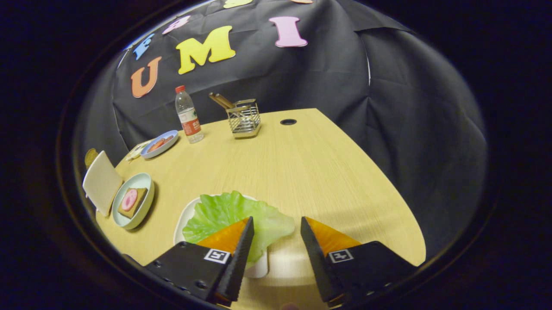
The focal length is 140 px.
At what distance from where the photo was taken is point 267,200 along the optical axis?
0.201 m

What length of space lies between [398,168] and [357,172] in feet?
1.837

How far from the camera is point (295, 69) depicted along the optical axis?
0.582 m

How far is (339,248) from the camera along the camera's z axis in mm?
72

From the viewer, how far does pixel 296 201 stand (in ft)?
0.626

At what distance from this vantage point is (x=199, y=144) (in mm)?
408

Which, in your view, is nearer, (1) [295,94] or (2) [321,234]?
(2) [321,234]

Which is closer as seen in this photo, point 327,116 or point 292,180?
point 292,180

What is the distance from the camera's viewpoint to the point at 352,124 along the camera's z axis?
0.746m

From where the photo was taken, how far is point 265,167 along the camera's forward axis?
0.897 ft

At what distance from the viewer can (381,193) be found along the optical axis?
0.561 ft

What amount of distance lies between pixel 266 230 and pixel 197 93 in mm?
813

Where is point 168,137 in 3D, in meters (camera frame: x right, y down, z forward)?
(-0.500, -0.101, 0.467)

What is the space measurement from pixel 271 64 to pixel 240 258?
0.795 metres

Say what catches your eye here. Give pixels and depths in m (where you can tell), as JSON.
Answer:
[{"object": "white tray", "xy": [183, 224]}, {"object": "leafy greens", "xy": [229, 213], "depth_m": 0.156}, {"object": "wire-mesh metal holder", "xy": [244, 119]}, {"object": "pale blue-green bowl-like plate", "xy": [147, 182]}, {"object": "wooden table", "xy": [302, 172], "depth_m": 0.248}, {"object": "clear plastic bottle", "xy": [189, 113]}]

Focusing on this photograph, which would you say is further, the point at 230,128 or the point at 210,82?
the point at 210,82

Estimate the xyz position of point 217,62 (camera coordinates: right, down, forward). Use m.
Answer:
(-0.338, -0.588, 0.505)

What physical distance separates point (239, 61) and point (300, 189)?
29.18 inches
